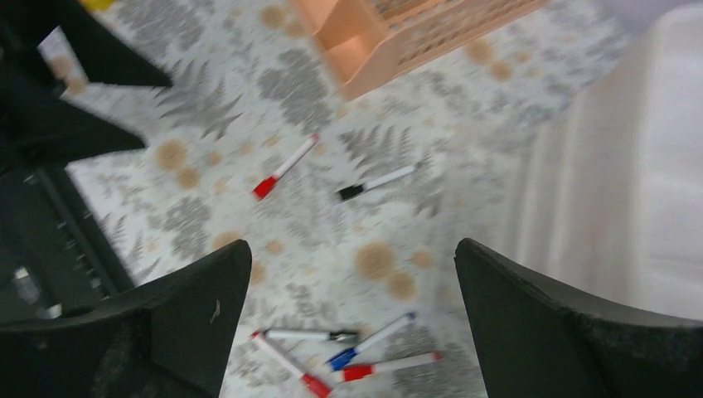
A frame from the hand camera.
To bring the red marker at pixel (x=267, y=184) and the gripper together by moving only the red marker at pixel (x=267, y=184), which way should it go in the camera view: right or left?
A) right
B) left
A
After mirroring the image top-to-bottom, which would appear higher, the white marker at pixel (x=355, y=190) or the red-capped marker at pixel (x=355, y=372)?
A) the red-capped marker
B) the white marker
A
